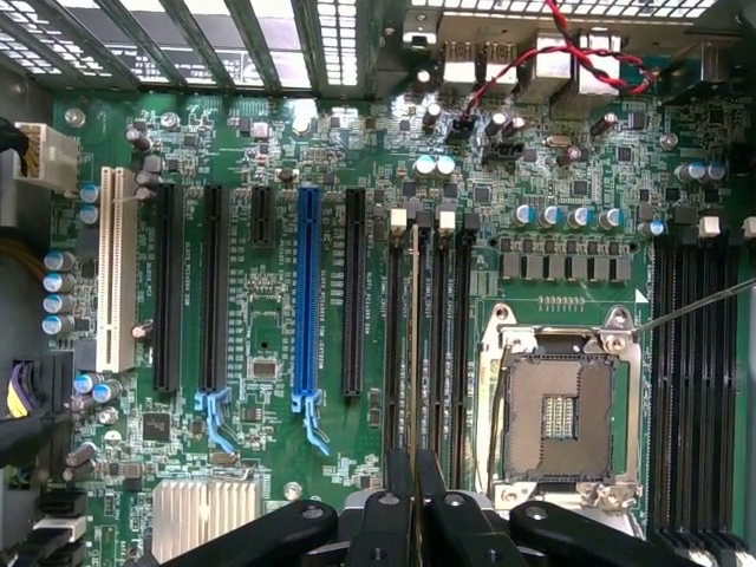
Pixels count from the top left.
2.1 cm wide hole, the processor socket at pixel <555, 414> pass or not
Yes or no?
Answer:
no
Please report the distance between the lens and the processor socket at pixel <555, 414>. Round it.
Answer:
8 in, roughly.
